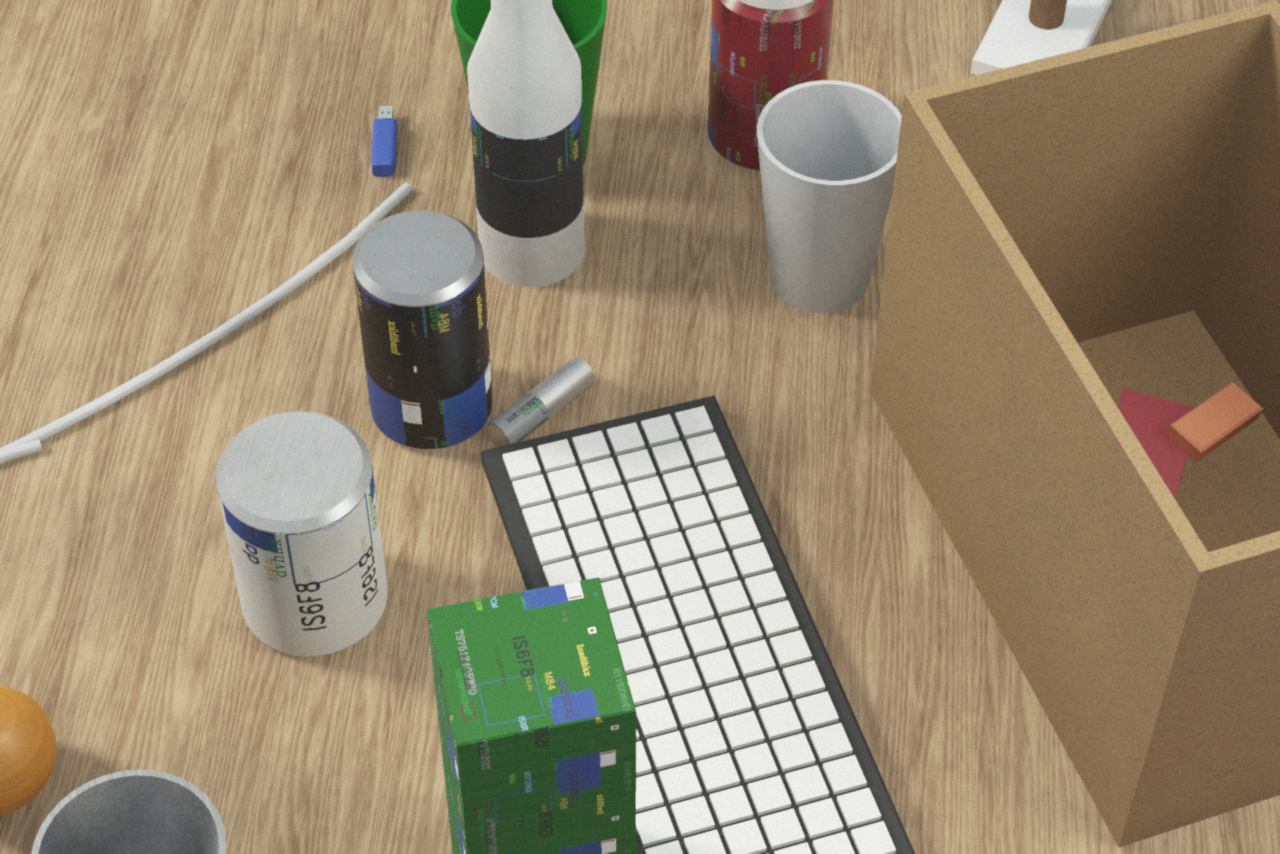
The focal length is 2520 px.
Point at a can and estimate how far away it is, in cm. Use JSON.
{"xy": [303, 532], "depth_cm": 117.8}
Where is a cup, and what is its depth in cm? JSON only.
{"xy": [825, 215], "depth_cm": 133.6}
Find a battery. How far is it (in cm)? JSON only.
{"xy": [541, 403], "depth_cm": 134.4}
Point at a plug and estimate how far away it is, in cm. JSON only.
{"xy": [384, 143], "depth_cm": 147.8}
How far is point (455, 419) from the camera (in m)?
1.326
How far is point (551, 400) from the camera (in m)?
1.347
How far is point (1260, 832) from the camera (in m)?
1.198
